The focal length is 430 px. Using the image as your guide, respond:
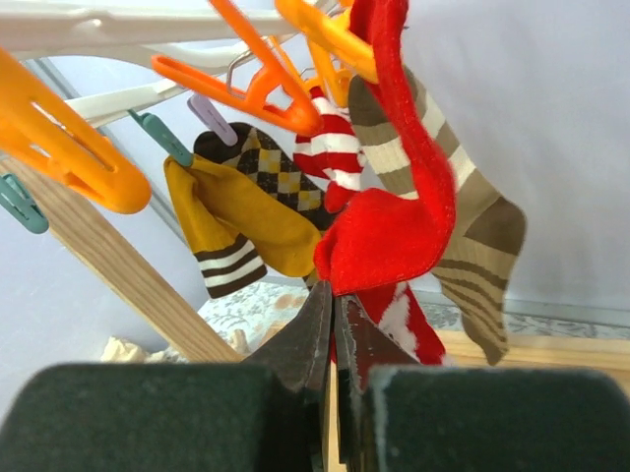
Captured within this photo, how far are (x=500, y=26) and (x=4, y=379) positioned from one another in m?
0.906

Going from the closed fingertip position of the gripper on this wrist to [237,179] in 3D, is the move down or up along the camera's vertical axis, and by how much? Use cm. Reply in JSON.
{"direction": "up", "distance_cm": 7.7}

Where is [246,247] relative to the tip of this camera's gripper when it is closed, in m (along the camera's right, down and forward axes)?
(-0.080, -0.008, 0.312)

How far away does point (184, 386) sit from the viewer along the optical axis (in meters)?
0.033

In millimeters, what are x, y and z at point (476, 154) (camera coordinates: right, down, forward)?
(169, -85, 437)

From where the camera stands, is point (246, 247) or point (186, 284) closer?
point (246, 247)

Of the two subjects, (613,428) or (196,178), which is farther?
(196,178)

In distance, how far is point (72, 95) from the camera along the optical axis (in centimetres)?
79.2

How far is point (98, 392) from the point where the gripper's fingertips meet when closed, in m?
0.118

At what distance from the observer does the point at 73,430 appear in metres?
0.032

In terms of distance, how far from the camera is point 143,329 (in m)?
0.917

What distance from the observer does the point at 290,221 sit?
1.551ft

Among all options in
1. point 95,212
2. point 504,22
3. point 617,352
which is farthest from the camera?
point 95,212

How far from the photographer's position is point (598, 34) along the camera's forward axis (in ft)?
0.974

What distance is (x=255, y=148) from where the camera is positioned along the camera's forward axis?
17.19 inches

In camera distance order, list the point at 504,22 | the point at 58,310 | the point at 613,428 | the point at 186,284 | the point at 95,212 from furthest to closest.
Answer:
the point at 186,284 → the point at 58,310 → the point at 95,212 → the point at 504,22 → the point at 613,428

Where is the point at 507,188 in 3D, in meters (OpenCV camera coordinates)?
(0.205, -0.051, 0.443)

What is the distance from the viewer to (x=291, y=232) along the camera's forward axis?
0.473m

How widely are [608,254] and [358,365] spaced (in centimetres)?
46.2

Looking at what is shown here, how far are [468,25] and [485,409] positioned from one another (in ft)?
1.254

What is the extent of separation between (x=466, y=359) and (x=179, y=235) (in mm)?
691

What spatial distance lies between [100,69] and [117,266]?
402mm

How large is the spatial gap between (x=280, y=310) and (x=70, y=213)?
0.426m

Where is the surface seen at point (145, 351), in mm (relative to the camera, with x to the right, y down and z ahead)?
(-348, 238, 887)

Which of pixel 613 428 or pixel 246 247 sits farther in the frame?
pixel 246 247

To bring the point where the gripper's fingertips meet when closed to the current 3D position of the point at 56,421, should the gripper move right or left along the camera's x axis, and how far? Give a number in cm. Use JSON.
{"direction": "left", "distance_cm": 2.6}

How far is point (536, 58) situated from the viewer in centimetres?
33.3
